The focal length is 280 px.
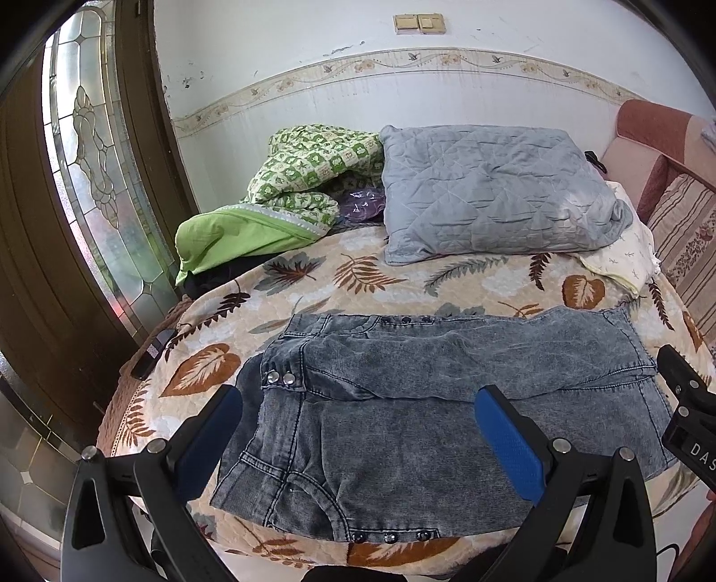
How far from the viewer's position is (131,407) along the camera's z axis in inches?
14.25

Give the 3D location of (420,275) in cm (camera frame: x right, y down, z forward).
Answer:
(13.2, -6.8, 56.1)

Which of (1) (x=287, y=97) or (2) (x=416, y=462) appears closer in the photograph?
(2) (x=416, y=462)

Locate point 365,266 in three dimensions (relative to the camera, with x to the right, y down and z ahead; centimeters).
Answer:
(1.8, -9.1, 59.7)

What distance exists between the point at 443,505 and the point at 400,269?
0.469m

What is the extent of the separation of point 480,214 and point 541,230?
151mm

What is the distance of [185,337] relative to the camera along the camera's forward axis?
19.07 inches

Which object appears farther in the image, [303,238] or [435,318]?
[303,238]

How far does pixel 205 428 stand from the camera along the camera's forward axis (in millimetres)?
76

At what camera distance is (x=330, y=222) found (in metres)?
0.686

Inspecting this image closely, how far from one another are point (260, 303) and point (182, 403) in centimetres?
27.2

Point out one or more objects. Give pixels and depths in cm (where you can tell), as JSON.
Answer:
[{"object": "glass door", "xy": [90, 170]}, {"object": "grey quilted pillow", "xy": [492, 192], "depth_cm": 51.7}, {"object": "green patterned blanket", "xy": [287, 192], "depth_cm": 65.8}, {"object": "leaf-patterned bedspread", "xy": [358, 278], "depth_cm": 57.3}]

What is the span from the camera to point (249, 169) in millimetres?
991

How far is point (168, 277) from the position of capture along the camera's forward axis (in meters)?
0.922

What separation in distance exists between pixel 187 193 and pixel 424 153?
0.984m

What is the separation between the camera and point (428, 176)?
0.583m

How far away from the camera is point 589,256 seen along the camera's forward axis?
1.601 ft

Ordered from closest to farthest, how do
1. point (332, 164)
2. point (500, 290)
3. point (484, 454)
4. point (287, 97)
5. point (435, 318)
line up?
1. point (484, 454)
2. point (435, 318)
3. point (500, 290)
4. point (332, 164)
5. point (287, 97)
